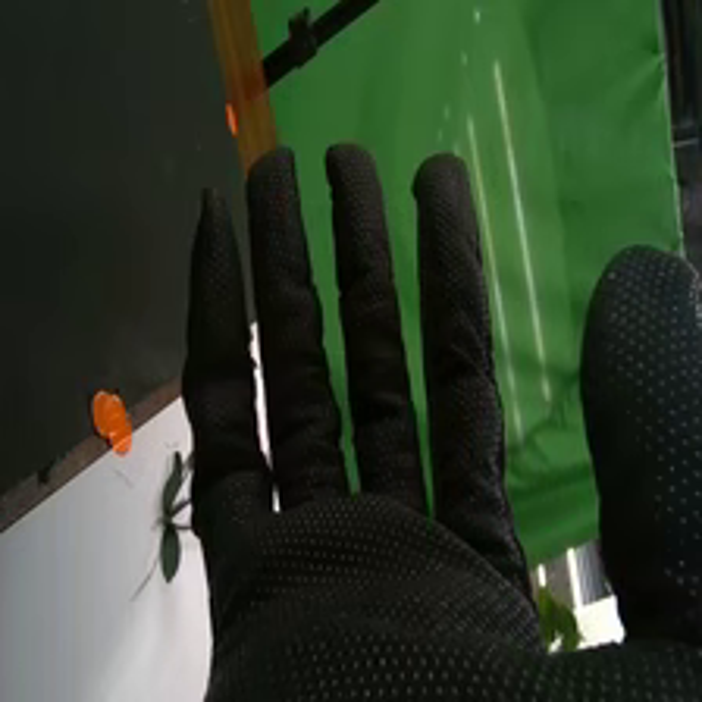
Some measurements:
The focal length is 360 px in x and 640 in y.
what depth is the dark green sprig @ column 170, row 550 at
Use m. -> It's about 0.196 meters away.
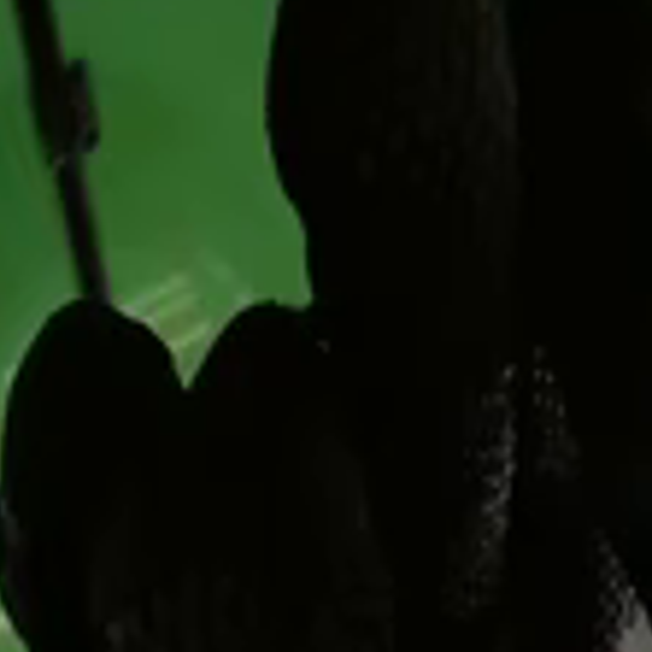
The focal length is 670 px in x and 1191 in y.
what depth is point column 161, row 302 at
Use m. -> It's about 1.252 meters away.
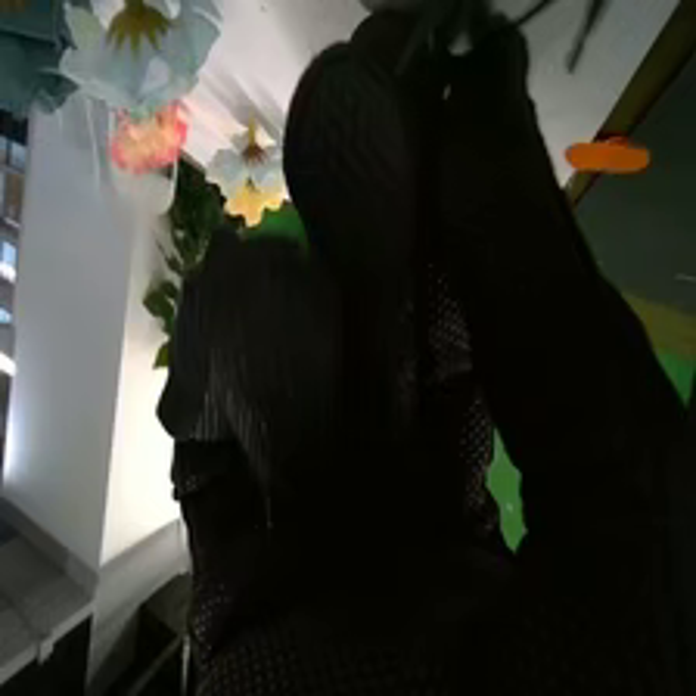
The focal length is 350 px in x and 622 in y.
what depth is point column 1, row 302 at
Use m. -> It's about 3.442 meters away.
